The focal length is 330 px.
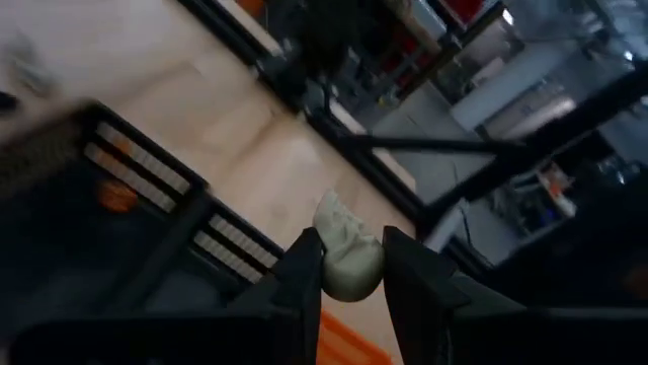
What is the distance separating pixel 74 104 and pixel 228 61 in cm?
27.2

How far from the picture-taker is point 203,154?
0.37 m

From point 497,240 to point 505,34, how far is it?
7.842ft

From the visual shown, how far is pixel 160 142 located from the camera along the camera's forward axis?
0.34 metres

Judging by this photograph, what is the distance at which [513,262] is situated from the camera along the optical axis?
0.69 m

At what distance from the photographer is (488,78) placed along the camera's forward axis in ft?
13.27

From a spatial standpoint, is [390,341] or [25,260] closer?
[25,260]

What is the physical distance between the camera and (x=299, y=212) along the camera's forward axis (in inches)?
16.93

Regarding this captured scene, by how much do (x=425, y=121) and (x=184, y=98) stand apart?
4196 mm

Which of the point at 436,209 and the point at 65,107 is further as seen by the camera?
the point at 436,209

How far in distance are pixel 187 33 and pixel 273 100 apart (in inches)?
6.33

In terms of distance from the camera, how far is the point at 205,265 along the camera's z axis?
293mm

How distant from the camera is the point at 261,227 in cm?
36.8

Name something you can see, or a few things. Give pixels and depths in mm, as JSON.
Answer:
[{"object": "cream-white trinket", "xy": [347, 264], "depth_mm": 90}]

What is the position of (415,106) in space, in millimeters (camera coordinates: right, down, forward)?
(1168, -1026, 4290)

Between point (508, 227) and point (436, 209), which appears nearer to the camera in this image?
point (436, 209)

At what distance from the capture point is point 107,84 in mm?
335

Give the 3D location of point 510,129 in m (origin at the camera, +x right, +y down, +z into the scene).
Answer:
(2.364, -0.720, 4.178)
